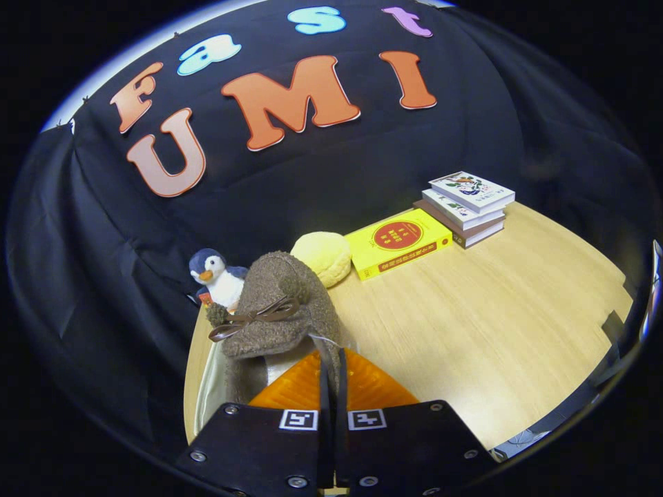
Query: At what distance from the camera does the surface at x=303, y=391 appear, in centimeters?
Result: 8.7 cm
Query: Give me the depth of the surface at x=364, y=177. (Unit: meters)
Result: 0.712 m
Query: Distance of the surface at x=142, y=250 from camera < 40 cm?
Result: Nope
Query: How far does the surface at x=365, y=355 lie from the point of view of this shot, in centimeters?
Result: 36.5 cm
